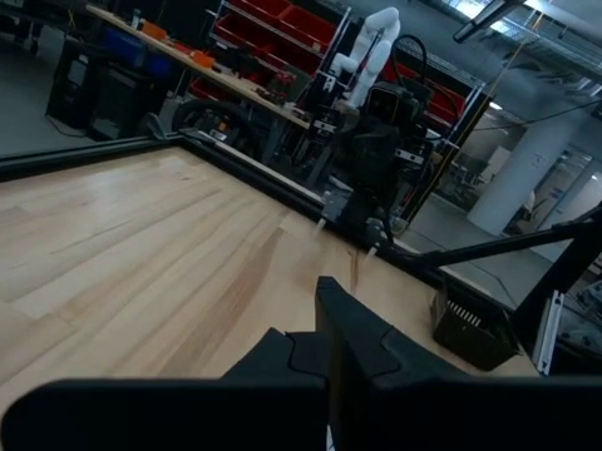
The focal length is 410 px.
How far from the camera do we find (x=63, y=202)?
0.425 m

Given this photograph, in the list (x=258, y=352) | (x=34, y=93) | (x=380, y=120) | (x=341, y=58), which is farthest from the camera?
(x=34, y=93)

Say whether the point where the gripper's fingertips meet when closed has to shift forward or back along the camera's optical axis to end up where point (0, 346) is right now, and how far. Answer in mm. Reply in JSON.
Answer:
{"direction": "forward", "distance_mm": 140}

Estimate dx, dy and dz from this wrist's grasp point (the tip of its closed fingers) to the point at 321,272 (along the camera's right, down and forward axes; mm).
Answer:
(22, 48, 477)

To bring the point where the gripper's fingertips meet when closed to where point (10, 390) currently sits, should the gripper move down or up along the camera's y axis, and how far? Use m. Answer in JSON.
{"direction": "down", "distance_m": 0.076}

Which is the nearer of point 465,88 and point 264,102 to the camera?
point 264,102

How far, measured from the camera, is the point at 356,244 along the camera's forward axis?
0.770 metres

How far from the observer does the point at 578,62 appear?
465.6cm

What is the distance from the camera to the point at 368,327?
7.6 cm

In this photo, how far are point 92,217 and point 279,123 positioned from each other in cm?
279.2

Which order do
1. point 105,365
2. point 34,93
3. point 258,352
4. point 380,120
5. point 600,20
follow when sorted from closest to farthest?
point 258,352 → point 105,365 → point 380,120 → point 34,93 → point 600,20

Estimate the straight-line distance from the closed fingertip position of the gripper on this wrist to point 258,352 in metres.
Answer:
0.047

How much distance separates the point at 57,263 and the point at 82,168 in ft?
0.697

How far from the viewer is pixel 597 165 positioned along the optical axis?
482.6 cm

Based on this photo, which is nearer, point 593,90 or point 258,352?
point 258,352

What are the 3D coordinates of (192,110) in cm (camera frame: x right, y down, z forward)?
(-68.3, -71.9, 253.2)

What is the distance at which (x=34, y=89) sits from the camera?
10.530ft

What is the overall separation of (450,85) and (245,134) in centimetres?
289.1

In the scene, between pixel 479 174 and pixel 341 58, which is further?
pixel 479 174

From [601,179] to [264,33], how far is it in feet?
14.008

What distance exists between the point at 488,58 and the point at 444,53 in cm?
51.1

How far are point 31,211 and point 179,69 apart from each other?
3220 mm

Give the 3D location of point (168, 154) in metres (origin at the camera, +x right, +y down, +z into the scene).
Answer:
(-0.235, -0.126, 0.715)

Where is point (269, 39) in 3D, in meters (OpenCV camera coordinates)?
(-0.352, -2.021, 4.402)

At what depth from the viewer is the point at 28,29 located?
12.801ft

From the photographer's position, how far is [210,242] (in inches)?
19.85

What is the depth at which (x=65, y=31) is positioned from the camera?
3734mm
